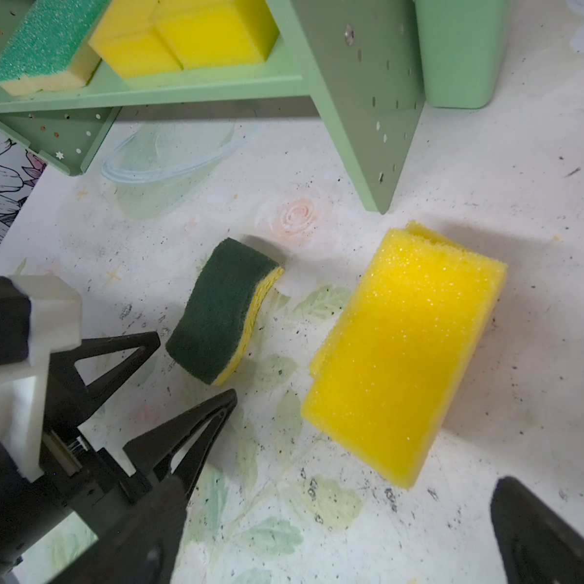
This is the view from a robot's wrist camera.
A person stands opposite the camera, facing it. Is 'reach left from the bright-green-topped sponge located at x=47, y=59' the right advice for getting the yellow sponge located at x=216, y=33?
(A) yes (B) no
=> (A)
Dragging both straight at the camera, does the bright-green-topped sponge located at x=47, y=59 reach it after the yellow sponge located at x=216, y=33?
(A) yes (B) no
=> (A)
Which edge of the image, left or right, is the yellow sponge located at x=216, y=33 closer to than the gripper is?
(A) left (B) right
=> (A)
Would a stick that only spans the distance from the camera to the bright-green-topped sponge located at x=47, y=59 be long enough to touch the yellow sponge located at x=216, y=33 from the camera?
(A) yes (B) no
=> (A)
